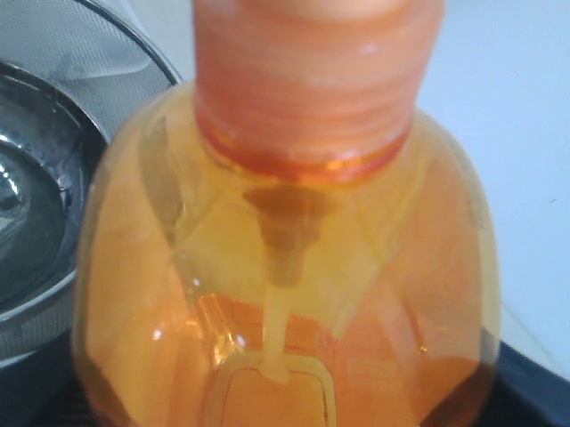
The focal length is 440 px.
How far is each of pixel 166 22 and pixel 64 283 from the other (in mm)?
311

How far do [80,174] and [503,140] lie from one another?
314mm

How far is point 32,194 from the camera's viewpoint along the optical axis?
0.738 ft

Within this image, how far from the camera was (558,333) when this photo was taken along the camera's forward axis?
1.327ft

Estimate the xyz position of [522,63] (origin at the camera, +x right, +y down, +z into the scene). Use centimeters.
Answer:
(17.6, -9.5, 32.7)

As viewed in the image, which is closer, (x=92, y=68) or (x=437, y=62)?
(x=92, y=68)

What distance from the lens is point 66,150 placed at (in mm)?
231

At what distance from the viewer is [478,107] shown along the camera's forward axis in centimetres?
36.0

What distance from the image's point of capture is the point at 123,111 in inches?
10.57

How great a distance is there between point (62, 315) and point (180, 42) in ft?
0.99

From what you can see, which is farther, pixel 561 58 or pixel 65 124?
pixel 561 58

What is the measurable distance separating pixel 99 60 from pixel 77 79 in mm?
18

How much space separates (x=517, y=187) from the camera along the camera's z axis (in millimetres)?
369

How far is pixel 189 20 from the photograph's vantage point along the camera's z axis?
436 millimetres

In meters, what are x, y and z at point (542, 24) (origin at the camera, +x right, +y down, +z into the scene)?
(0.181, -0.117, 0.308)

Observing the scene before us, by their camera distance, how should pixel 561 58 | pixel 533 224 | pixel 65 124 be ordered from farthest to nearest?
pixel 533 224
pixel 561 58
pixel 65 124

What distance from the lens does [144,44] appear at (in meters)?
0.27
